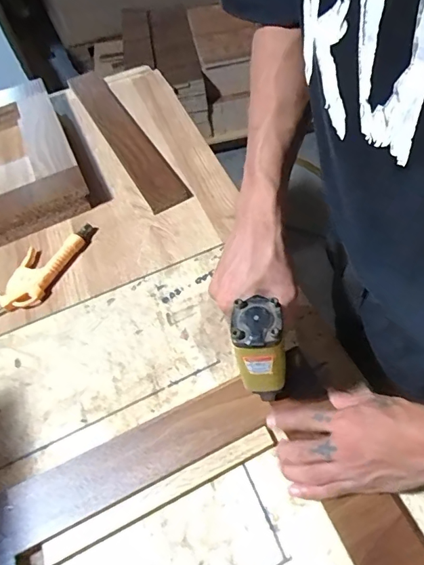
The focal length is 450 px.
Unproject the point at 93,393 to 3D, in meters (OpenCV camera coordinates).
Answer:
(-0.134, 0.126, 0.546)

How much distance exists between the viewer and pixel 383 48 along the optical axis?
0.715 ft

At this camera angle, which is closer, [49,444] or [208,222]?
[49,444]

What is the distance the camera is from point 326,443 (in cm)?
41.3

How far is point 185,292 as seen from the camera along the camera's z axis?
61.0cm

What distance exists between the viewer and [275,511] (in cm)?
44.2

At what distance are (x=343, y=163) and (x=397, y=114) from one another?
0.232 ft

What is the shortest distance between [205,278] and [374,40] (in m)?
0.427

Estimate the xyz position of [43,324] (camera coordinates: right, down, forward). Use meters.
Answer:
(-0.220, 0.052, 0.621)

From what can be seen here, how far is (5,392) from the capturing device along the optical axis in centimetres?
57.1

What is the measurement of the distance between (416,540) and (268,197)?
328mm

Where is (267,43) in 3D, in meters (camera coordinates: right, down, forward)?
(0.051, -0.224, 0.396)

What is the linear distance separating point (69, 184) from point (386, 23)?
587 mm

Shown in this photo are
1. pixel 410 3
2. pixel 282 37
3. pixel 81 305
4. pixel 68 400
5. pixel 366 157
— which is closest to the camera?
pixel 410 3

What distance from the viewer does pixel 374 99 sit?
24.9 centimetres

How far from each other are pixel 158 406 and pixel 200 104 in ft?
5.244

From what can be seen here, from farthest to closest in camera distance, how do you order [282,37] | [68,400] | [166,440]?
[68,400] > [166,440] > [282,37]

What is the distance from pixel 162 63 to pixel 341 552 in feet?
6.383

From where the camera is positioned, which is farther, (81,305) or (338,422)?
(81,305)

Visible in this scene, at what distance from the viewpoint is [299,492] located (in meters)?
0.430

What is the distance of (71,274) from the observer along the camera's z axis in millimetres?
660

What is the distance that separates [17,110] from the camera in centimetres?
90.2

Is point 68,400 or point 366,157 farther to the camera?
point 68,400
